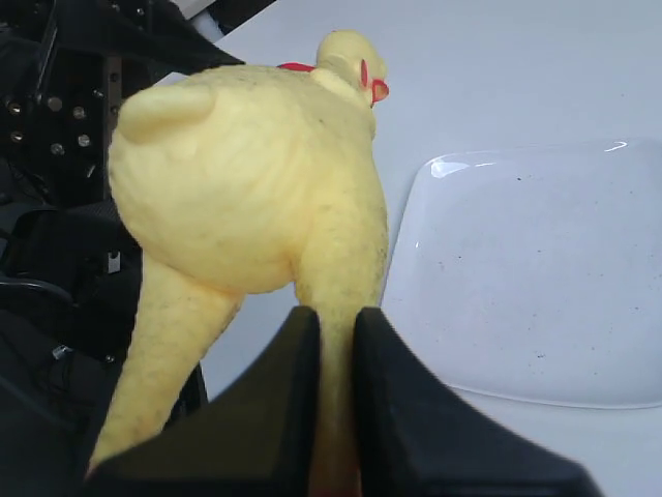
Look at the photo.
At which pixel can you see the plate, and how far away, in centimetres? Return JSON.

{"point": [537, 290], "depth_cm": 42.5}

